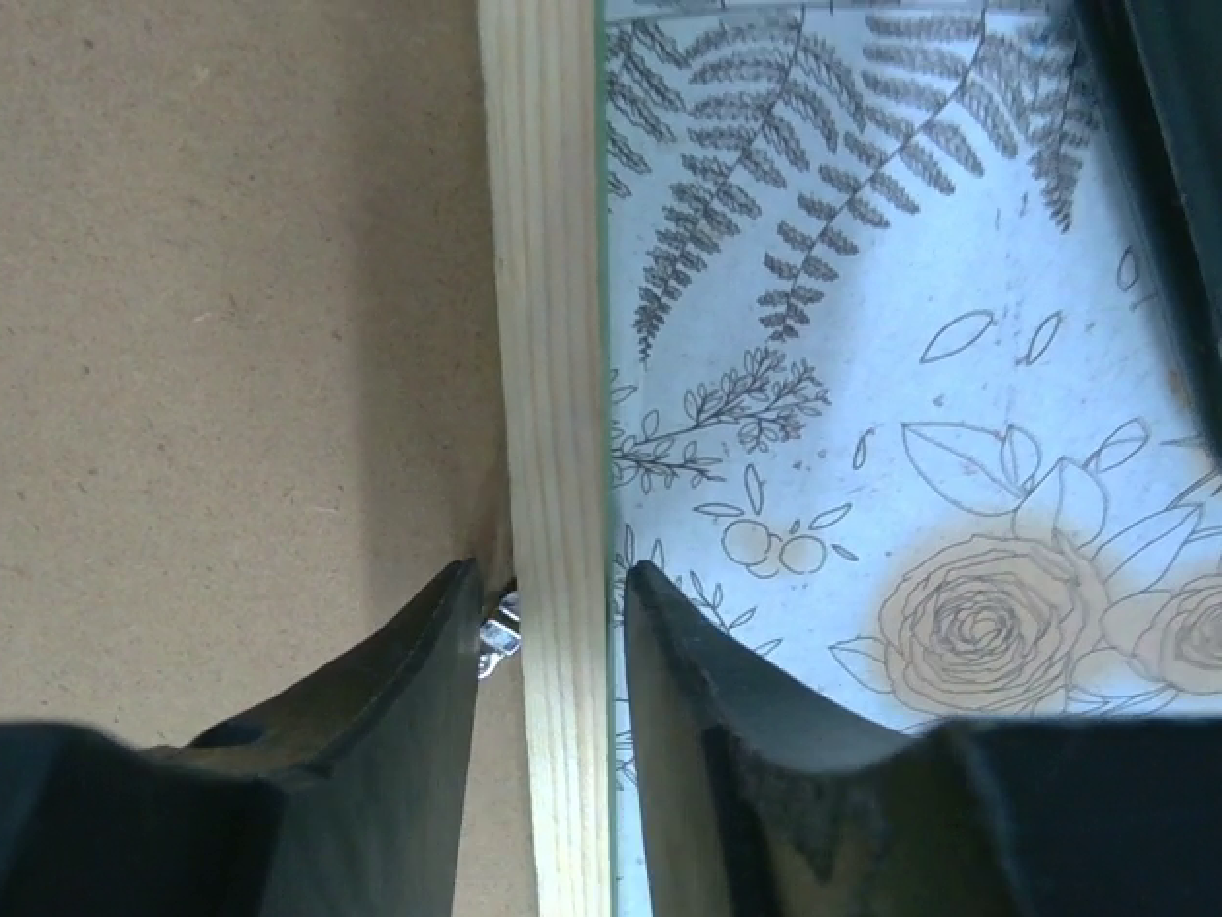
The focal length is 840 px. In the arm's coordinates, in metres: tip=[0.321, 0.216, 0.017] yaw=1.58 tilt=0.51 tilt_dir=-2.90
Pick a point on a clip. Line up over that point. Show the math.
Clip: pixel (500, 632)
Going straight down, the gripper lands at: (549, 579)
Gap right in the picture ≈ -0.009 m
Gap up in the picture ≈ -0.011 m
Picture right, in the arm's axes = (cos(yaw), sin(yaw)) = (cos(1.58), sin(1.58)) = (-0.009, 1.000)
Picture up, in the arm's axes = (-sin(yaw), cos(yaw)) = (-1.000, -0.009)
Move = gap right * picture right + gap up * picture up = -0.009 * (-0.009, 1.000) + (-0.011) * (-1.000, -0.009) = (0.011, -0.009) m
New position = tip + move = (0.321, 0.216) + (0.011, -0.009) = (0.332, 0.207) m
Distance to move = sqrt(0.011^2 + (-0.009)^2) = 0.014 m
Already lined up (within 0.02 m)? 0.014 < 0.02, so yes
